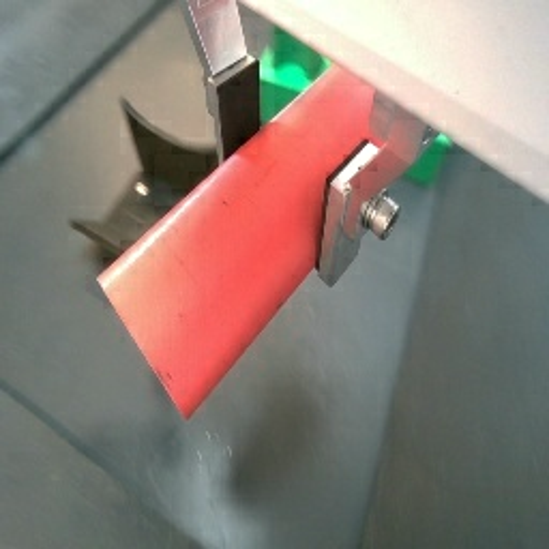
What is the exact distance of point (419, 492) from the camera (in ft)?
0.748

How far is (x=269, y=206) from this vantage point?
13.2 centimetres

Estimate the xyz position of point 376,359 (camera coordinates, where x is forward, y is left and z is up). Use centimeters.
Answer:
(30.7, -9.9, -5.9)

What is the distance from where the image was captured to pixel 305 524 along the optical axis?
0.252 m

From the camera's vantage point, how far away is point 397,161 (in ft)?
0.385

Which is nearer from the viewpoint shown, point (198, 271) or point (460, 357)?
point (198, 271)

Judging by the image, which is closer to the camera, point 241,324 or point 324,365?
point 241,324

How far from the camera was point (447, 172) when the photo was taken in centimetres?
39.6

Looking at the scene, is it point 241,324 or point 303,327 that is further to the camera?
point 303,327

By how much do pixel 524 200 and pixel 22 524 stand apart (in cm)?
42.5

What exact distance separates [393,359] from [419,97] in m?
0.271

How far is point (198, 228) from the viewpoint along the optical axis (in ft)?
0.418

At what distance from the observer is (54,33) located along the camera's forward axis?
1.513 feet

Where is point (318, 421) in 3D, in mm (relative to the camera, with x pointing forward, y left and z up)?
(284, -43, -94)

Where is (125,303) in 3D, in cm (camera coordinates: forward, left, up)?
(11.5, 4.9, -0.8)

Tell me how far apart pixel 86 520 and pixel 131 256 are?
0.594ft

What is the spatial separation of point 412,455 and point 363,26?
24.1 centimetres

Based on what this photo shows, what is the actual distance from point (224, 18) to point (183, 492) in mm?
247

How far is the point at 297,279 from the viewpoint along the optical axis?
0.142 meters

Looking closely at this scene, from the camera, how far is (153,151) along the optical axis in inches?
14.43

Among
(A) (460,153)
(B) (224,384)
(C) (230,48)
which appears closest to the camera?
(C) (230,48)

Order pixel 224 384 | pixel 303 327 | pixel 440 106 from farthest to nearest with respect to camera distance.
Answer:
pixel 303 327 > pixel 224 384 > pixel 440 106

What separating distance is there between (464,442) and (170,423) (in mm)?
224
